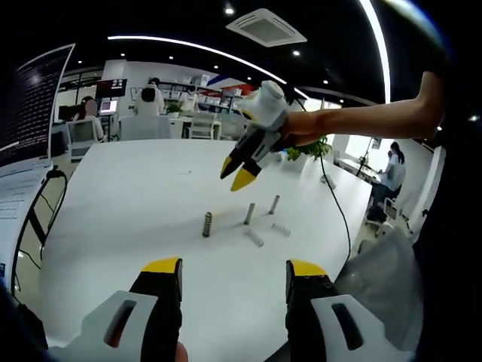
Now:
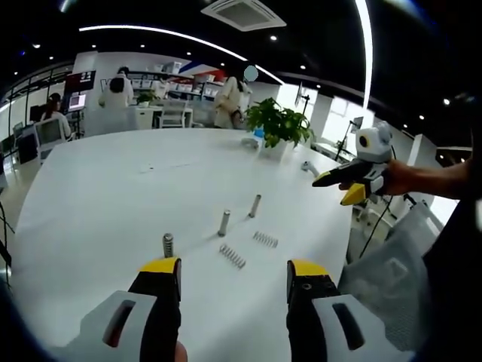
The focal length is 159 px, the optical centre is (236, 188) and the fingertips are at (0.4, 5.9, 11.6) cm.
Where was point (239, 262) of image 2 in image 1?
[258, 242]
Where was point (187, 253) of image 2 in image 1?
[218, 233]
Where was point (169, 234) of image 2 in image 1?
[209, 213]
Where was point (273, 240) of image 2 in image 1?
[286, 231]
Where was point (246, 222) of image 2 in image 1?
[266, 217]
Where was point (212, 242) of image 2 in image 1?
[238, 228]
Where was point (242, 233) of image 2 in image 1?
[263, 224]
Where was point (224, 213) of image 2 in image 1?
[251, 203]
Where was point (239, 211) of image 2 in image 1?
[260, 208]
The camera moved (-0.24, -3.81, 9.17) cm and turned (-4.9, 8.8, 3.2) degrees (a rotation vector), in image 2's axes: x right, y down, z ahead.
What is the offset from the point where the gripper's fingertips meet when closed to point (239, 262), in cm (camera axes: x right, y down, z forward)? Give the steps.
In image 1: (258, 242)
Lens distortion: too large to triangulate
Depth by eye ≈ 25.3 cm
Right of the camera ≈ 0.5 cm
Down from the camera ≈ 12.9 cm
Offset = (right, down, depth) − fingertips = (0.5, 12.9, 25.3) − (0.4, 5.9, 11.6) = (0.1, 7.0, 13.7) cm
Between the fingers? no
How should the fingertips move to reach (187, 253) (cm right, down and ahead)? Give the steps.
In image 1: (218, 233)
Lens distortion: too large to triangulate
Depth by eye ≈ 24.3 cm
Right of the camera ≈ -8.3 cm
Down from the camera ≈ 11.0 cm
Offset = (right, down, depth) − fingertips = (-8.3, 11.0, 24.3) − (0.4, 5.9, 11.6) = (-8.7, 5.1, 12.7) cm
Between the fingers? no
